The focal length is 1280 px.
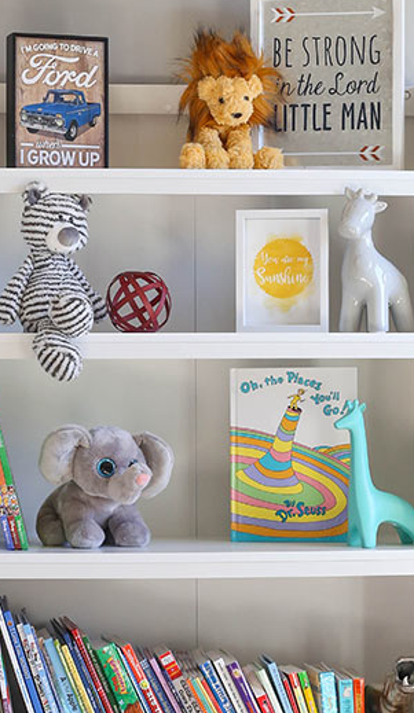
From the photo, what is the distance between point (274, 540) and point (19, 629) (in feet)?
1.42

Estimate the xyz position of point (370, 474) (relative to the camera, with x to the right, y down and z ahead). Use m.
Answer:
(0.28, 0.20, 2.19)

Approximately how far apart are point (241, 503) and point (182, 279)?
0.40 metres

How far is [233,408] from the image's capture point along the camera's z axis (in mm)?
2127

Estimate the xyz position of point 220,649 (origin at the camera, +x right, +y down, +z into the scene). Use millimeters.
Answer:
(24, 505, 2210)

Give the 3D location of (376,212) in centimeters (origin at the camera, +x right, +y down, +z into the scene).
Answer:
(27, -23, 205)

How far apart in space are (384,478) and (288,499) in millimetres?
218

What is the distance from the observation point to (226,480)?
2215mm

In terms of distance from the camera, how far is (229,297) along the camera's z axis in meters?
2.22

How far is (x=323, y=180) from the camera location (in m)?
2.03

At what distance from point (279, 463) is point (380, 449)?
225 mm

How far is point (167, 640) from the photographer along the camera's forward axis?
7.23 ft

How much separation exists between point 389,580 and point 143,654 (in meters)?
0.46

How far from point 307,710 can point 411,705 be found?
175 millimetres

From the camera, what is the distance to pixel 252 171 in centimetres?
201

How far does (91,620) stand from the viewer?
7.21 feet

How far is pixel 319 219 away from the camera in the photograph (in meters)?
2.08

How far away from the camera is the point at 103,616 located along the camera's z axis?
2.20 meters
